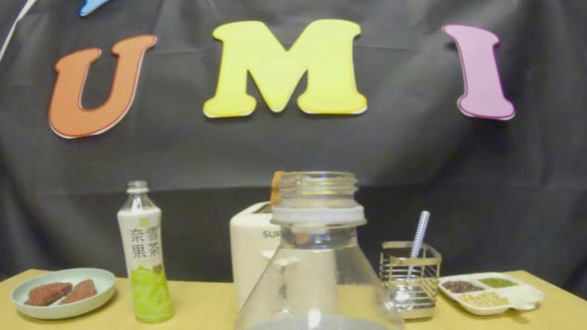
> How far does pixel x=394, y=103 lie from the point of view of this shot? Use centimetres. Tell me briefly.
From where the picture was taken, pixel x=394, y=103 is about 64.7 centimetres away.
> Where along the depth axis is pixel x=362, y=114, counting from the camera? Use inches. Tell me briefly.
Seen from the camera, pixel x=362, y=114 lies at a depth of 25.5 inches.
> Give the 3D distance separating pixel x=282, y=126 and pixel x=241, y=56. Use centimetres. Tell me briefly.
distance from pixel x=282, y=126 to pixel x=241, y=56 is roughly 21.6 centimetres
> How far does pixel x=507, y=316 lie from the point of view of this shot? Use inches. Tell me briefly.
Pixel x=507, y=316 appears at a camera distance of 12.9 inches.
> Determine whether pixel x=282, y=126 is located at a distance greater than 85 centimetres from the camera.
No
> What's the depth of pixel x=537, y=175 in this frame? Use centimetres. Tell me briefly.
The distance from the camera to pixel x=537, y=175 is 60.9 centimetres.
